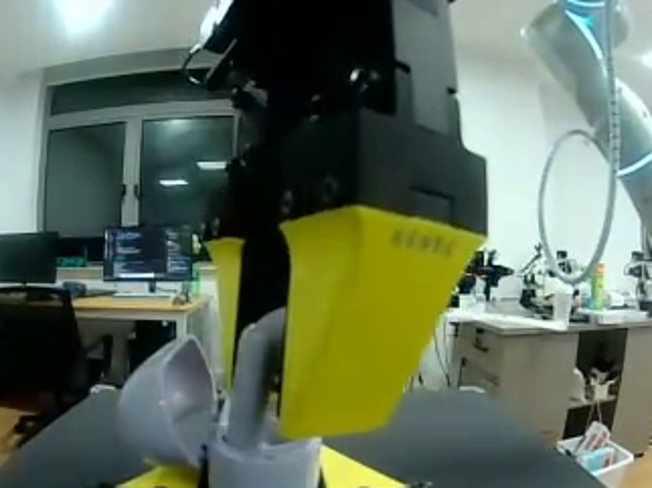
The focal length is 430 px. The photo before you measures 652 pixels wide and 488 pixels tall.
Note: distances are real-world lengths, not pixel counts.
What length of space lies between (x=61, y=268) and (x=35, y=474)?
9.618ft

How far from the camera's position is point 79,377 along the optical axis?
1613 mm

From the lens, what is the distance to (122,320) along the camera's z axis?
2.18 metres

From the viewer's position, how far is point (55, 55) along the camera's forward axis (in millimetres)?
2489

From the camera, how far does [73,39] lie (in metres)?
2.32

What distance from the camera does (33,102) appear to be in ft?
9.06

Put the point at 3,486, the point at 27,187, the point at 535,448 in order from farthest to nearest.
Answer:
the point at 27,187 → the point at 535,448 → the point at 3,486

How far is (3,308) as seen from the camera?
1.51 m

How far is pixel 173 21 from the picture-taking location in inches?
94.25

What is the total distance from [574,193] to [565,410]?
204.0 cm

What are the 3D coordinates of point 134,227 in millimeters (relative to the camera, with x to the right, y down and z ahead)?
(-1179, -119, 2462)

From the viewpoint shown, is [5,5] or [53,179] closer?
[5,5]

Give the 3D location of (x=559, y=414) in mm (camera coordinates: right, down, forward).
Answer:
(959, 633, 1417)

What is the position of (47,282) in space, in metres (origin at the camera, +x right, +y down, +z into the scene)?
(-1.796, 0.217, 2.337)

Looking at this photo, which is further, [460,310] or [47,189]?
[47,189]

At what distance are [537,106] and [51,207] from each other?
3.96 m

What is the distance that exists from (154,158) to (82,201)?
0.68 metres

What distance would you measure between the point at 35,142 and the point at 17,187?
0.40m

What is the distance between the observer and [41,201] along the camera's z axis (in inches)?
112.96

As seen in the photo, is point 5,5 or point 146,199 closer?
point 5,5

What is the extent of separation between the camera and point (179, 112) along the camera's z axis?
3015 mm

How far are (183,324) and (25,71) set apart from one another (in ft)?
8.26

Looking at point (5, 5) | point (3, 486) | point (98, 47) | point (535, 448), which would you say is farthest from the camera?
point (98, 47)
